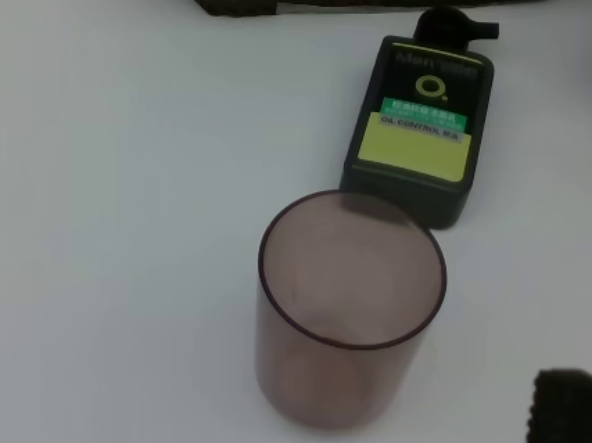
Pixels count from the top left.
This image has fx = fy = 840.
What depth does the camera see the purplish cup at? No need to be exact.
Estimated at 390 mm.
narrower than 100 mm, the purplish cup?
Yes
